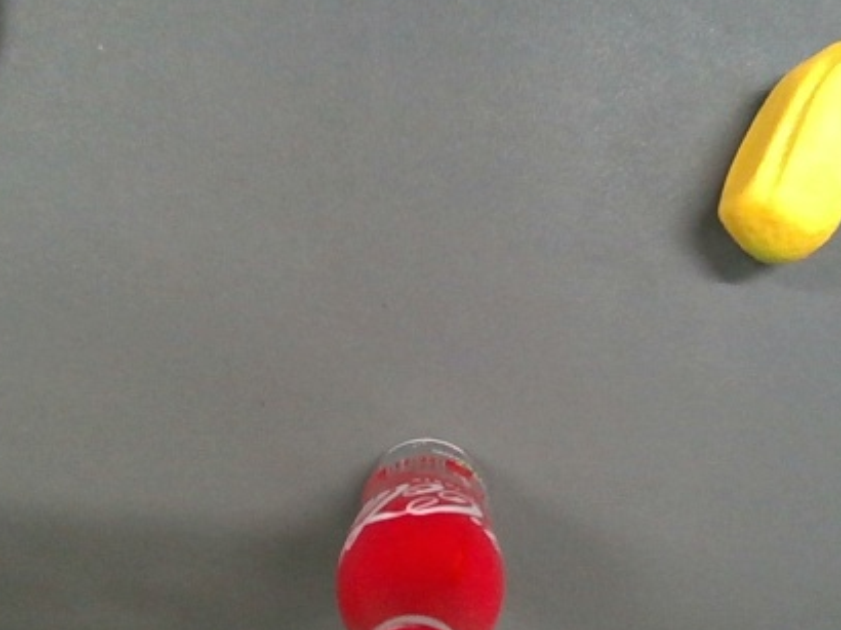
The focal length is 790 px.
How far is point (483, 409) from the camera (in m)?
0.341
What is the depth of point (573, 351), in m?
0.336
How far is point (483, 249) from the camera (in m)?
0.330
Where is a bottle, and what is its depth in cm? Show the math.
Position in the image: (421, 569)
Opposite edges: (339, 604), (501, 604)
Size in the image = 501 - 339 = 162 px
Actual size: about 4.6 cm
Depth = focal length * actual size / size in the image = 790 * 4.6 / 162 = 22.4 cm
